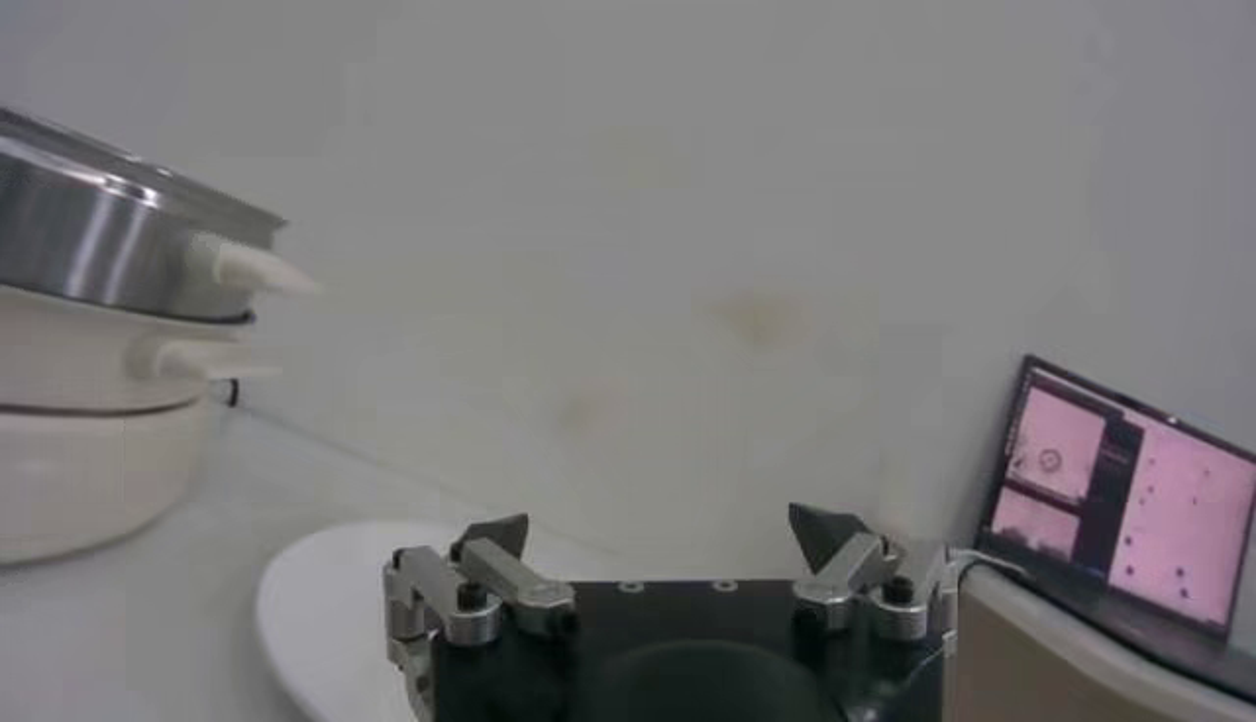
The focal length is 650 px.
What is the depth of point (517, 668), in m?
0.137
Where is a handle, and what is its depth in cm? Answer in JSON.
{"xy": [242, 267], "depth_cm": 35.6}
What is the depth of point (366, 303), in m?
0.721
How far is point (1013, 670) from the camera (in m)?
0.536
